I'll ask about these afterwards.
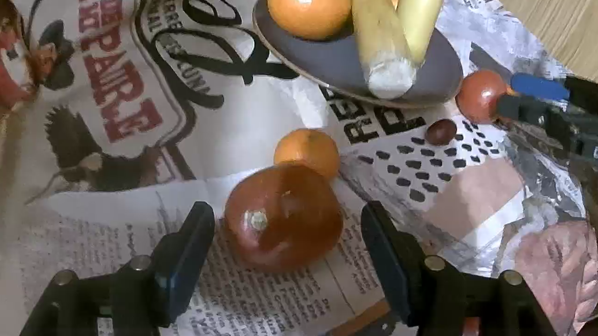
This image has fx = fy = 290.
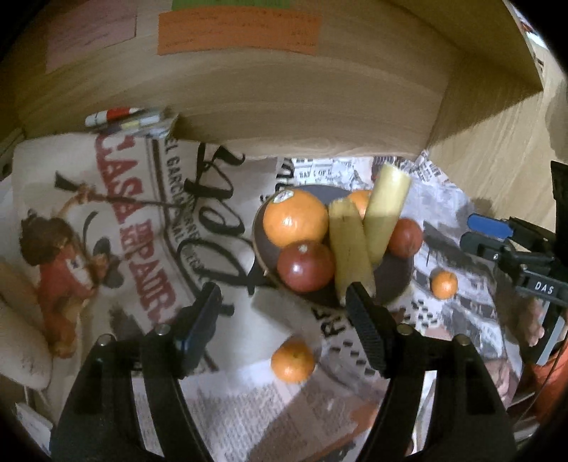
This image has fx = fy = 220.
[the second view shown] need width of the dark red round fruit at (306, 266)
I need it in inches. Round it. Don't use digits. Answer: two inches
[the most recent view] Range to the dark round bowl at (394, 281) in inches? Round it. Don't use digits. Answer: eight inches
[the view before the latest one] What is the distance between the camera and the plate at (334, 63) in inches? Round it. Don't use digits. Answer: eight inches
